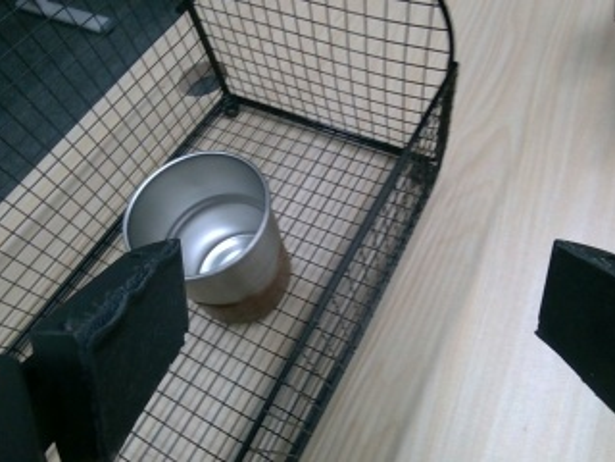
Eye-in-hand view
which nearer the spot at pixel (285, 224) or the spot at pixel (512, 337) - The spot at pixel (512, 337).
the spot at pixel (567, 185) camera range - 29.3 centimeters.
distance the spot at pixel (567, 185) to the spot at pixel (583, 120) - 6.7 centimeters.
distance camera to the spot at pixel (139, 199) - 22.9 centimeters.
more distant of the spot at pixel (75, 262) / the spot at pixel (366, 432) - The spot at pixel (75, 262).
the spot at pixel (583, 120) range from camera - 31.9 centimeters.
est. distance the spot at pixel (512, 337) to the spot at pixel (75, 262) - 31.4 centimeters.
